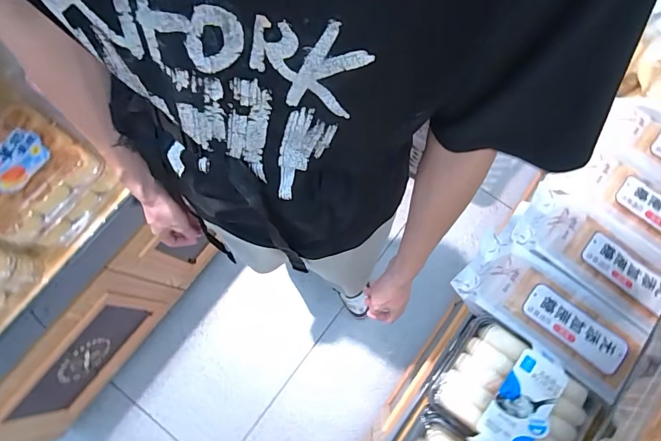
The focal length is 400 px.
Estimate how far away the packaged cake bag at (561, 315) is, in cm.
60.8
